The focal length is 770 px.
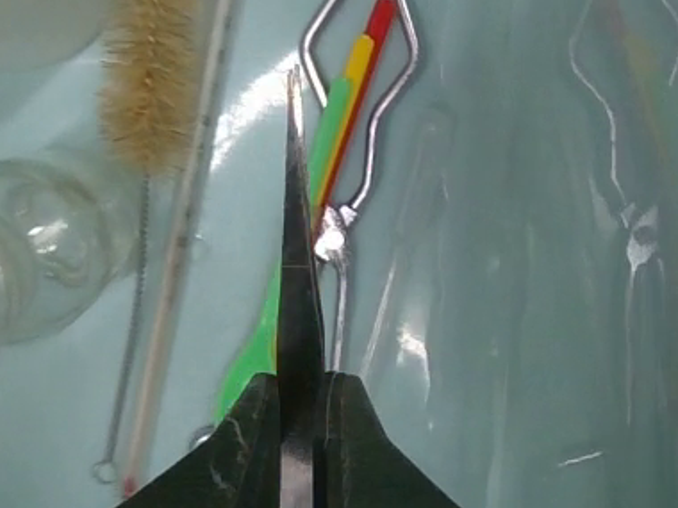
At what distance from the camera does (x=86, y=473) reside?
25.8 centimetres

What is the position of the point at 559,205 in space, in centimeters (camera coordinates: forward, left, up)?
(23.3, -6.6, 1.4)

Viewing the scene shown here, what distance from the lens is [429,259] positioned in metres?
0.237

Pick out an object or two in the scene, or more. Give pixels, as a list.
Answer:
- tan-bristled wire brush [154, 18]
- thin clear rod [181, 250]
- thin blade-like strip [298, 214]

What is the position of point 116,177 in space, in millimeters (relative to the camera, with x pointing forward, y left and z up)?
(226, 64, 22)

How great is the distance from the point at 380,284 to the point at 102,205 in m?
0.085

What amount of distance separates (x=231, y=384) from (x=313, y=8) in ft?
0.384

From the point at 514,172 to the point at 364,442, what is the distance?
0.146 metres

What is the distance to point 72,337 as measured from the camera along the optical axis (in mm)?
247

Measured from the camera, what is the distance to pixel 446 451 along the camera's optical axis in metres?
0.253

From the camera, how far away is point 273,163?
0.756ft

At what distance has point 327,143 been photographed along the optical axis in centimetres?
22.5

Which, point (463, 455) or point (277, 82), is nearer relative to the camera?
point (277, 82)

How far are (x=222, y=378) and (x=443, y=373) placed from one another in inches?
2.79

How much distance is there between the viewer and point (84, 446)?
10.07 inches

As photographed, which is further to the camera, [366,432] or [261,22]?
[261,22]

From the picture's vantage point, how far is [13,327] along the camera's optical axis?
16.4 centimetres

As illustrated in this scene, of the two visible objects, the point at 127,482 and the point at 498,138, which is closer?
the point at 498,138
